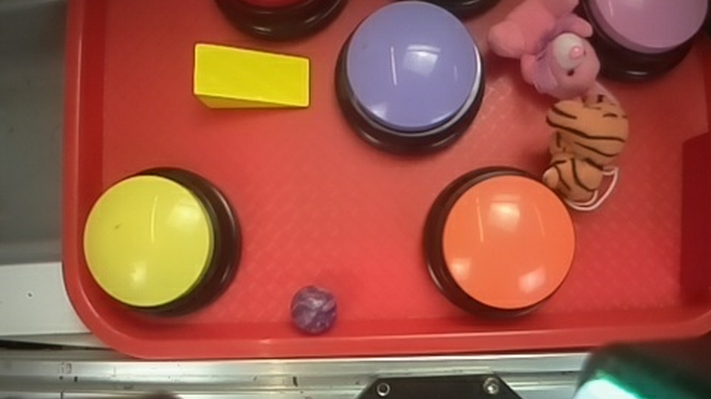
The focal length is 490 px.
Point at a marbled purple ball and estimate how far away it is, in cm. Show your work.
Location: (314, 309)
Edges: (309, 335), (318, 287)
Span in pixels = √((318 − 309)² + (335 − 287)²) = 49 px
Real span ≈ 2.6 cm
Distance from the camera = focal length × real span / span in pixels = 490 × 2.6 / 49 = 26.0 cm
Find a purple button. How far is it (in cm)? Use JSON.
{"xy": [414, 67], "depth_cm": 25.9}
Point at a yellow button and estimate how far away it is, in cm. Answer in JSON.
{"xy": [151, 238], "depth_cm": 24.7}
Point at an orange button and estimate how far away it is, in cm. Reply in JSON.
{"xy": [507, 240], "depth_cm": 25.8}
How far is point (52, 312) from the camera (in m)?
0.28
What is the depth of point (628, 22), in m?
0.27
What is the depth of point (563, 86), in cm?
27.4
